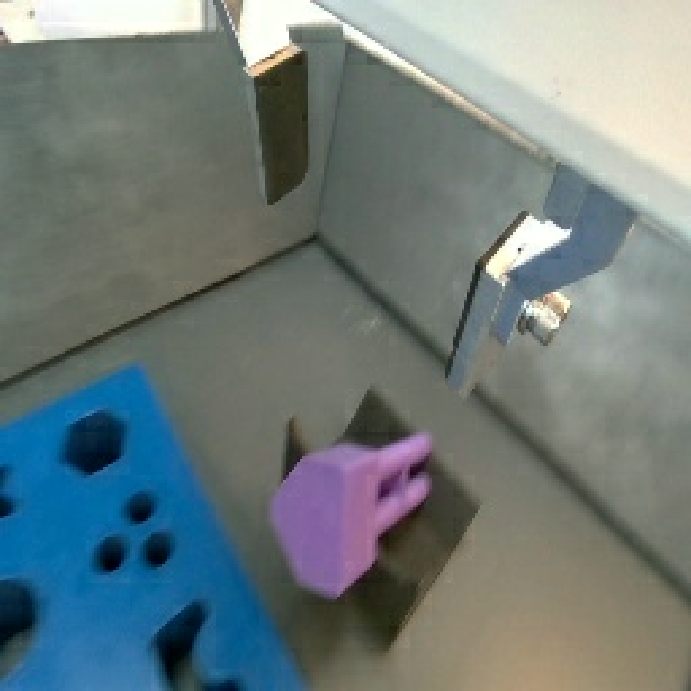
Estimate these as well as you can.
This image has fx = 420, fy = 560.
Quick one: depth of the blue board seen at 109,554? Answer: The camera is 26.2 centimeters from the blue board seen at 109,554.
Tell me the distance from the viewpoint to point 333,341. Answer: 46.8 centimeters or so.
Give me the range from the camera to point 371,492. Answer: Close to 24.6 centimeters.
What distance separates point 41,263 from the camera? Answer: The depth is 37.7 centimeters.
